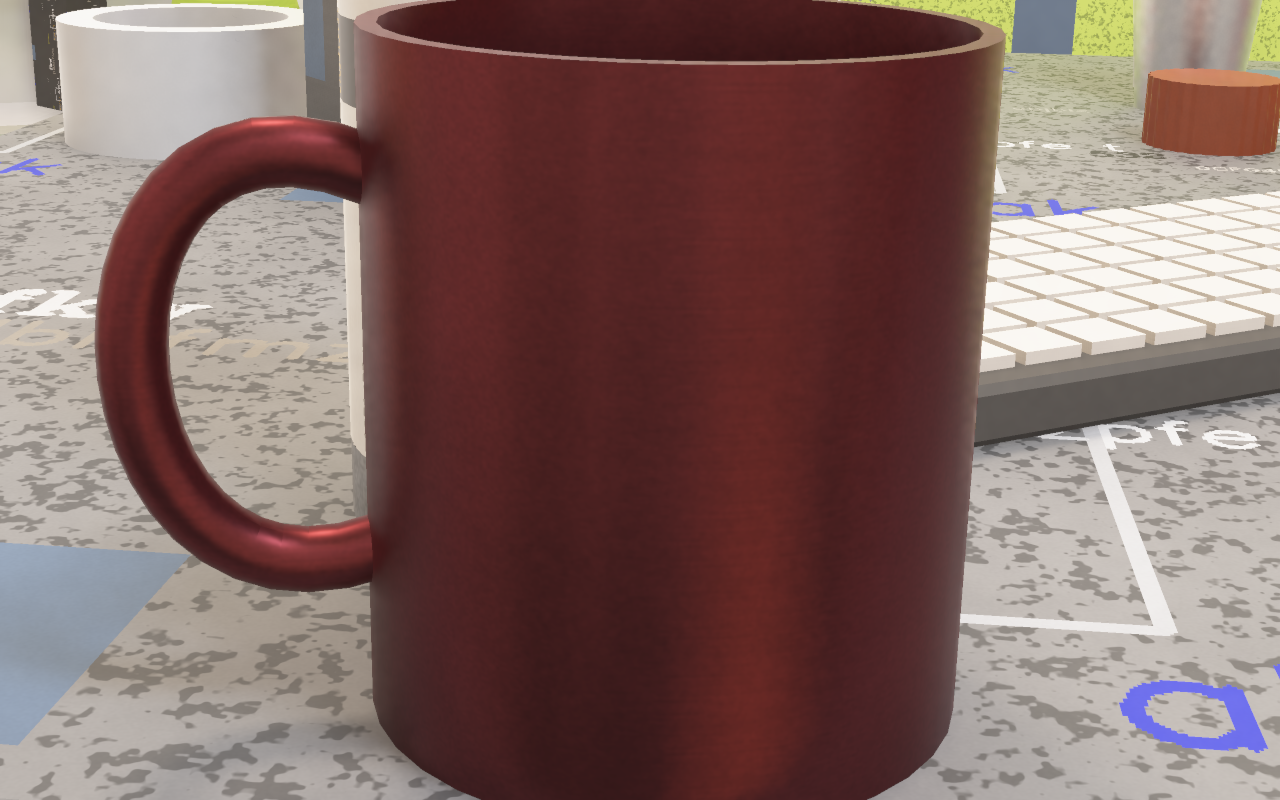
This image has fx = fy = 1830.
depth from camera for the mug at pixel <626, 384>
A: 11.0 cm
B: 45.6 cm
C: 22.4 cm
D: 93.0 cm
C
What depth would a depth sensor at the camera report for the spot at pixel <591, 624>?
A: 45.8 cm
B: 23.4 cm
C: 12.0 cm
B
Checking: how far is the cap at pixel <1212, 112> from the mug at pixel <626, 384>?
A: 569.5 cm
B: 265.6 cm
C: 57.8 cm
D: 123.9 cm
C
How far into the scene is the cap at pixel <1212, 112>, counting from the camera?
A: 256.6 cm
B: 74.0 cm
C: 39.8 cm
D: 137.8 cm
B
How far does the spot at pixel <181, 452> lie from the point of view of this shot?
A: 25.7 cm
B: 48.1 cm
C: 7.4 cm
D: 13.7 cm
A
Need the closer of the spot at pixel <562, 302> and the spot at pixel <939, 765> to the camera.
A: the spot at pixel <939, 765>
B: the spot at pixel <562, 302>
B
What is the distance between the spot at pixel <591, 624> and the spot at pixel <562, 302>, measured point to point?
A: 4.2 cm
B: 1.6 cm
C: 2.6 cm
D: 6.9 cm
A
